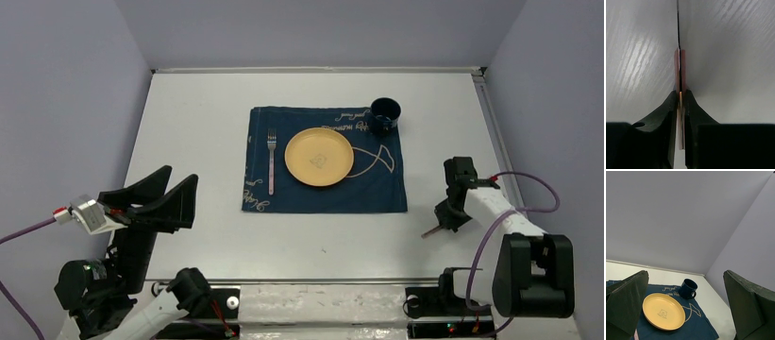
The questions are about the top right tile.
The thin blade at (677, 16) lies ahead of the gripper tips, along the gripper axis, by 2.6 centimetres.
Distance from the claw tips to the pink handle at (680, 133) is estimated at 4.5 centimetres.
